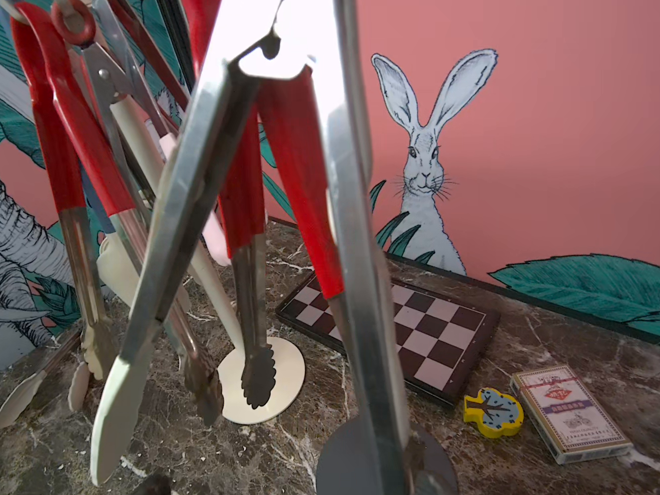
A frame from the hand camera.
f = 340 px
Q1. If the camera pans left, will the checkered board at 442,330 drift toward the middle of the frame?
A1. no

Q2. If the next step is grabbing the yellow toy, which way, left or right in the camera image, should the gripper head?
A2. right

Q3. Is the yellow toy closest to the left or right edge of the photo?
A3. right

